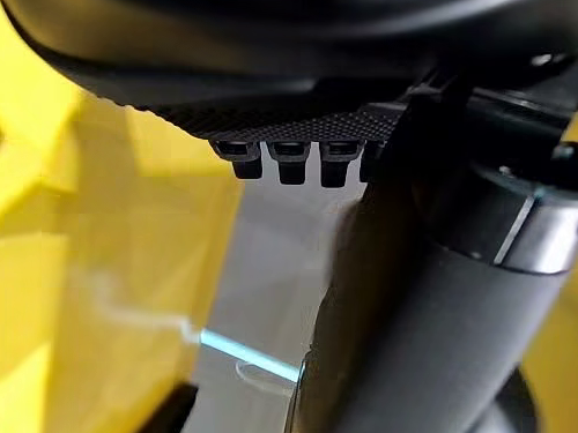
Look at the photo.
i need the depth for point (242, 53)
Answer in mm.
51
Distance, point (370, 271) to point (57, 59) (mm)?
67
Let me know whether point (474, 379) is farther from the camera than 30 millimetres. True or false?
True
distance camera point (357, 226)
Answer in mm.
75
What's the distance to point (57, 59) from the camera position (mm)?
63
